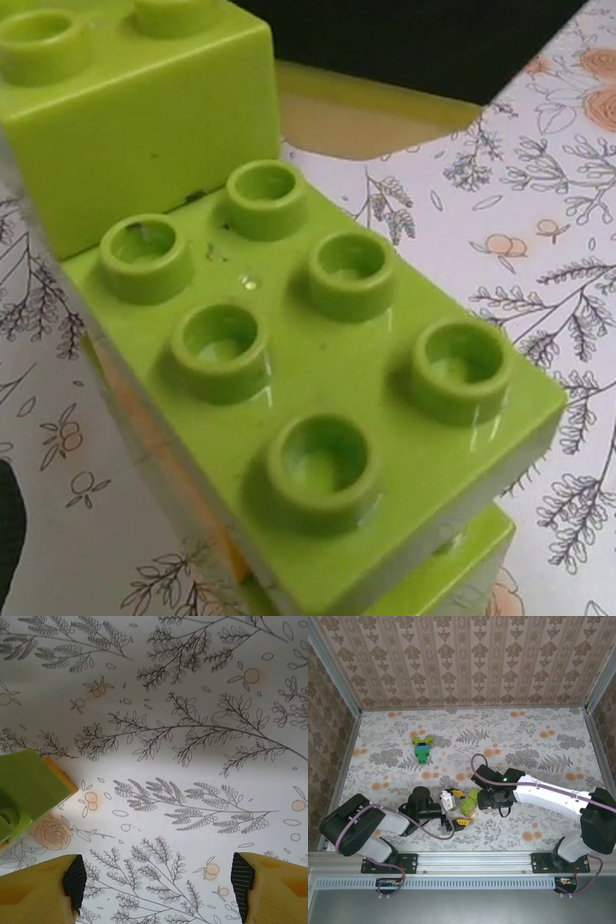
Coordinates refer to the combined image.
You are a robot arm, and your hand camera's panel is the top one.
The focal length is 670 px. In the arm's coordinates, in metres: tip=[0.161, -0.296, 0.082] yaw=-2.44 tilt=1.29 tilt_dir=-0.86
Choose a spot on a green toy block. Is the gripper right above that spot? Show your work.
Green toy block: at (292, 346)
Where the gripper would land: (344, 487)
Gap right in the image ≈ -0.005 m
Gap up in the image ≈ -0.003 m
Image right, in the arm's axes = (cos(yaw), sin(yaw)) = (cos(-2.44), sin(-2.44)) = (-0.764, -0.645)
Image up, in the arm's axes = (-sin(yaw), cos(yaw)) = (0.645, -0.764)
Move = gap right × image right + gap up × image up = -0.005 × (-0.764, -0.645) + (-0.003) × (0.645, -0.764) = (0.002, 0.006) m
Goal = tip + move = (0.161, -0.296) + (0.002, 0.006) = (0.163, -0.290) m
Length of the move = √(0.002² + 0.006²) = 0.006 m
Lined up (within 0.02 m)? 0.006 < 0.02, so yes
